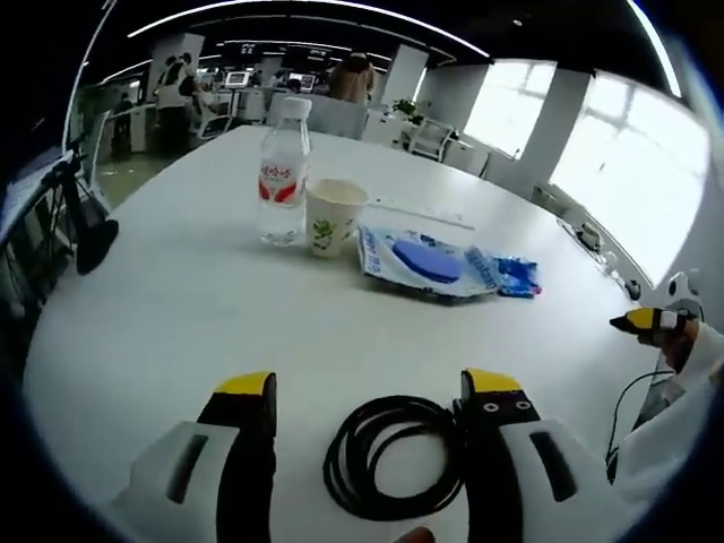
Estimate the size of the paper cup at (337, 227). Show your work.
Physical size ≈ 9.3 cm
Endpoints: (337, 180), (337, 255)
Size in pixels = 255 - 180 = 75 px
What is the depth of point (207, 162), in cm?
43.0
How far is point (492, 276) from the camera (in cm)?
31.9
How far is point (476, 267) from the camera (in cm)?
34.2
